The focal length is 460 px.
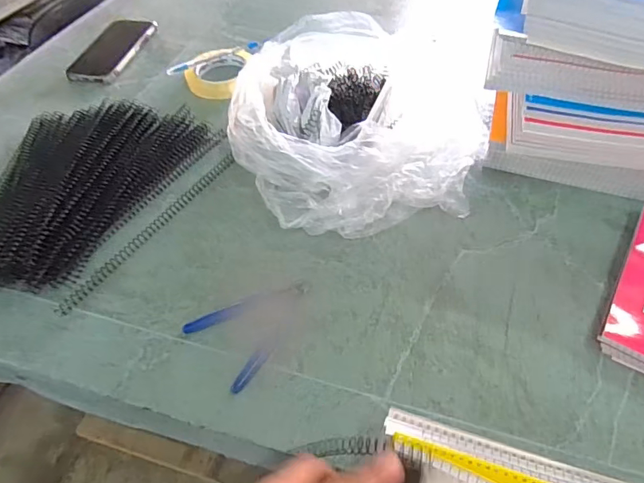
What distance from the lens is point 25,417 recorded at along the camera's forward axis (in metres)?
1.289

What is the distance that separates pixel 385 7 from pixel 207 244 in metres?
0.641

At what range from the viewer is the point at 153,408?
16.80 inches

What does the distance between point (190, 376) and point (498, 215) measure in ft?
1.205

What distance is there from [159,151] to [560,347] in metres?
0.524

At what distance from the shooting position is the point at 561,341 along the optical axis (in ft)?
1.358

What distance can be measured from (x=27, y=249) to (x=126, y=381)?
18.4cm

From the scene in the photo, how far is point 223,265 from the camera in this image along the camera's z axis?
0.511 m

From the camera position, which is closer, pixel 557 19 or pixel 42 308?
pixel 557 19

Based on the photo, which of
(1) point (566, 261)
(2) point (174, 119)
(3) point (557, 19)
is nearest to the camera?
(3) point (557, 19)

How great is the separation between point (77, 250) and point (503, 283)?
45.6 cm

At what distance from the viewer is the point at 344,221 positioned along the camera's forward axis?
504 mm

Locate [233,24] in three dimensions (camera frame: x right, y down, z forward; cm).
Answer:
(-15.8, -39.7, 85.2)

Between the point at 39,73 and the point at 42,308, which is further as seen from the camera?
the point at 39,73

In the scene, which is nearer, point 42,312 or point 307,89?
point 42,312

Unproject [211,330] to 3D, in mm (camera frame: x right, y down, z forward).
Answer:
(-105, 87, 467)

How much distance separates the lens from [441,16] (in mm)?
817

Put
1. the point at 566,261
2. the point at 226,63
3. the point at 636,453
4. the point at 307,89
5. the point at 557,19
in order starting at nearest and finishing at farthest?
1. the point at 636,453
2. the point at 557,19
3. the point at 566,261
4. the point at 307,89
5. the point at 226,63

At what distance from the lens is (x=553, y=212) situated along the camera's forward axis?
51.0cm

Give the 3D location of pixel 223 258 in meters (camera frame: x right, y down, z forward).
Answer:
(-0.103, 0.018, 0.514)

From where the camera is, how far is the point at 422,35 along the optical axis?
0.773 m

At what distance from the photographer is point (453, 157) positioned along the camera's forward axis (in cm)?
54.9

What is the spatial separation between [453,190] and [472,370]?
0.637 feet
